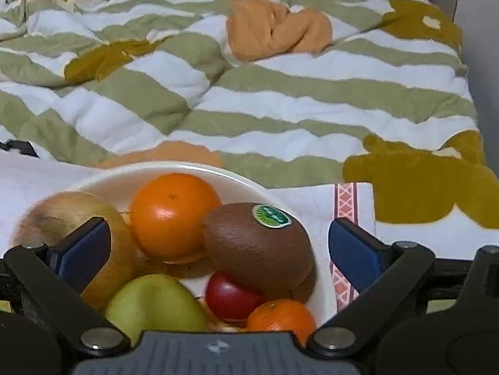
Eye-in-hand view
<question>If a line-scan sensor read this frame column by column starting from the left edge, which would it capture first, the brown kiwi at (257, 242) or the small green fruit at (153, 302)?</question>
<answer>the small green fruit</answer>
<question>From the camera's viewpoint, on which side of the small green fruit at (153, 302) is the reddish apple not located: left or right?</question>
<answer>left</answer>
